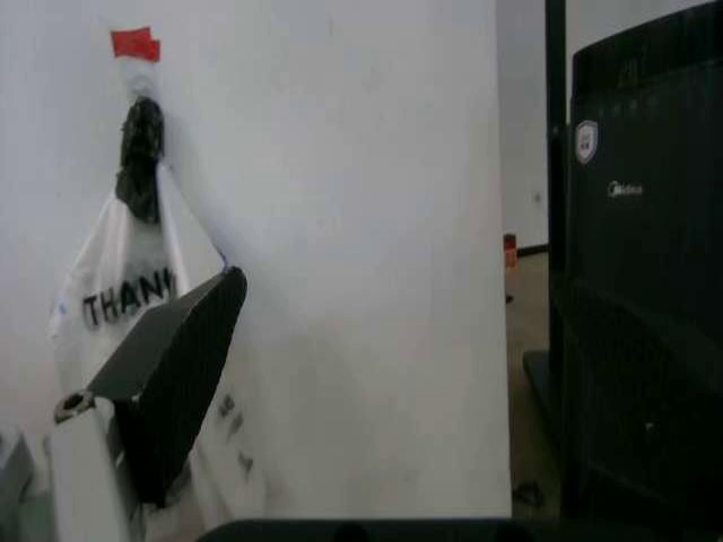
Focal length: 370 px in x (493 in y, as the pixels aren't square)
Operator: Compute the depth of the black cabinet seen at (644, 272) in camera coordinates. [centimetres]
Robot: 47.0
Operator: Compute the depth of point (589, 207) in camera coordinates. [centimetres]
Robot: 52.3
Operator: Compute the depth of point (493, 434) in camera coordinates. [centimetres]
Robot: 62.3
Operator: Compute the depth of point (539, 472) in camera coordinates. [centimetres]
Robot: 79.7
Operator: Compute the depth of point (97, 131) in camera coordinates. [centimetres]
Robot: 48.9
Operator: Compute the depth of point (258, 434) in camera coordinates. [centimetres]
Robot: 56.4
